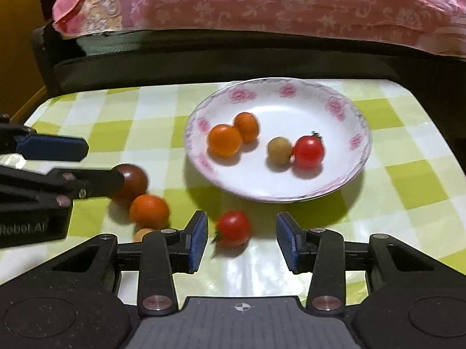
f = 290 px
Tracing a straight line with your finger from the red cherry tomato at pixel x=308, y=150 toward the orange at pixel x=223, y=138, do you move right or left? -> left
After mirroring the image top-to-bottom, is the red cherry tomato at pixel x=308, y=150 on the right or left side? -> right
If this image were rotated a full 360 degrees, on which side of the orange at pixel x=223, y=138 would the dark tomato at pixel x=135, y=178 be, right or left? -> left
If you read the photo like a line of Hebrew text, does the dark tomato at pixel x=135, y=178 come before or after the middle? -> after
